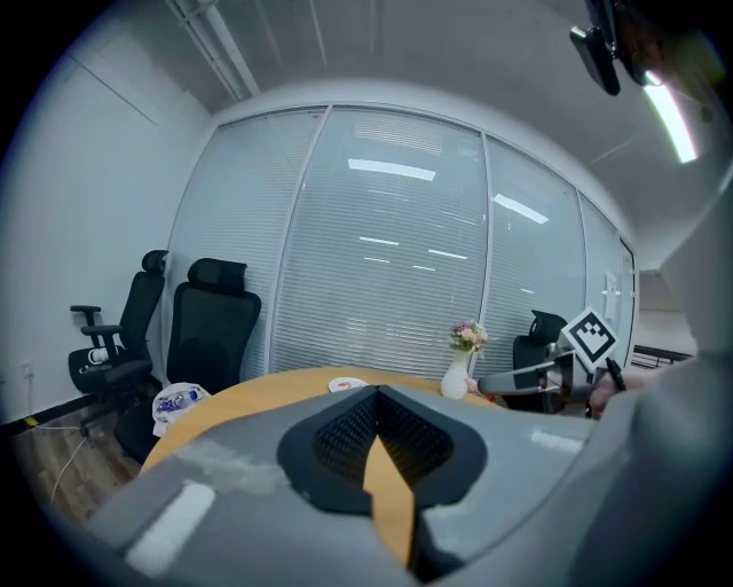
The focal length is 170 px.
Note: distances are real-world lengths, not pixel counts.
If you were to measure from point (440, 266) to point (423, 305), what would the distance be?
0.219 m

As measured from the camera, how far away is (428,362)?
2.740 ft

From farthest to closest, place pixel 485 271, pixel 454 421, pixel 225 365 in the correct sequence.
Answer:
1. pixel 485 271
2. pixel 225 365
3. pixel 454 421

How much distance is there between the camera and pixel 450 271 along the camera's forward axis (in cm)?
83.7

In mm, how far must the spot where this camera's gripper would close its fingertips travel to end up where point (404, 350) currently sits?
782

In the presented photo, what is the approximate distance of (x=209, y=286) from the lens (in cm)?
70.8

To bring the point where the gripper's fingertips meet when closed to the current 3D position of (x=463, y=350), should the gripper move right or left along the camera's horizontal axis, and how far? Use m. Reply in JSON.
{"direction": "right", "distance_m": 0.326}

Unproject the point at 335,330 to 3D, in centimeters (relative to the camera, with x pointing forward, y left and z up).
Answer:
(84.5, 17.2, -17.9)

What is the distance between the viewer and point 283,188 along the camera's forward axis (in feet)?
2.731

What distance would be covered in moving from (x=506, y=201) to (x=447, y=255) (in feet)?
1.938

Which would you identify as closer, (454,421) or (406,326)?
(454,421)

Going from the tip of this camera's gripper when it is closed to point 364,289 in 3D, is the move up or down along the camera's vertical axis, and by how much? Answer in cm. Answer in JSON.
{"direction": "up", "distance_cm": 8.1}

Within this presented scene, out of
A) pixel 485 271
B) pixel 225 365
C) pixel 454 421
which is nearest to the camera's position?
pixel 454 421

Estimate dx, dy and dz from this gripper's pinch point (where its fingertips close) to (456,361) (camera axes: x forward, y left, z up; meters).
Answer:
(0.487, -0.324, -0.202)

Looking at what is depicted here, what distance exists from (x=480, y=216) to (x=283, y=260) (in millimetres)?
1108

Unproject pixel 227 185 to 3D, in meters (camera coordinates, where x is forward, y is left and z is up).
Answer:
(0.835, 0.937, 0.727)

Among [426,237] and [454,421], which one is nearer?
[454,421]

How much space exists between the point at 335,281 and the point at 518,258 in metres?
1.063

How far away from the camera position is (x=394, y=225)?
33.13 inches

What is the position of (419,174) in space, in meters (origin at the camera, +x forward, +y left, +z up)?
(0.839, -0.283, 0.678)

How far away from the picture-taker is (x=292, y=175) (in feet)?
2.734

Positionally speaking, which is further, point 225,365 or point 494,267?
point 494,267

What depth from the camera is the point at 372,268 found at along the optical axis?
0.844 meters

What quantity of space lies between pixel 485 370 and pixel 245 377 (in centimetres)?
136.0

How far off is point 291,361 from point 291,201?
0.869m

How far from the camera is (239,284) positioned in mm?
736

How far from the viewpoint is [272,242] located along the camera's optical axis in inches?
32.65
